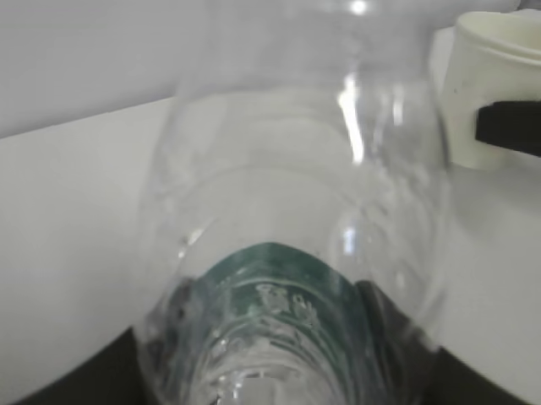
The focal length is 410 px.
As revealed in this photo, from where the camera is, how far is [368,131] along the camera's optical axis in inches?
14.39

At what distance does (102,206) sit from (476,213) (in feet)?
0.907

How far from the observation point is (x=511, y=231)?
0.319 metres

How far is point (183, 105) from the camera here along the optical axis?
359mm

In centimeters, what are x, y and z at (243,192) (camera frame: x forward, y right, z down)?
(29.6, -2.0, 0.3)

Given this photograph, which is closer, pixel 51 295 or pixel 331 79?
pixel 51 295

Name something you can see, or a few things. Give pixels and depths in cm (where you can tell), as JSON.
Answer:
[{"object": "cup", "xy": [486, 94]}, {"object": "bottle", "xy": [287, 212], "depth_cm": 28.5}]

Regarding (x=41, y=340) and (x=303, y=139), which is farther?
(x=303, y=139)

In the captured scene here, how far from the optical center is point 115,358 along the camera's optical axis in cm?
7.7

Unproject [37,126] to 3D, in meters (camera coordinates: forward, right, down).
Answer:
(0.315, -0.175, -0.047)

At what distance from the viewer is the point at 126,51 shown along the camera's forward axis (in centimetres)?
31.5

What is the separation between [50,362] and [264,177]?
0.570 ft

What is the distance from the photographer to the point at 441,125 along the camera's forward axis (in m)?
0.386

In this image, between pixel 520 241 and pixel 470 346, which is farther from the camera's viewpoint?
pixel 520 241

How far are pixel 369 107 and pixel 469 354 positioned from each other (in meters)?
0.229

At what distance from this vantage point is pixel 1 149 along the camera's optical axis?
297 millimetres

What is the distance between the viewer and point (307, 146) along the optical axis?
34.1 cm

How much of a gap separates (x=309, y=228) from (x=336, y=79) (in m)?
0.209
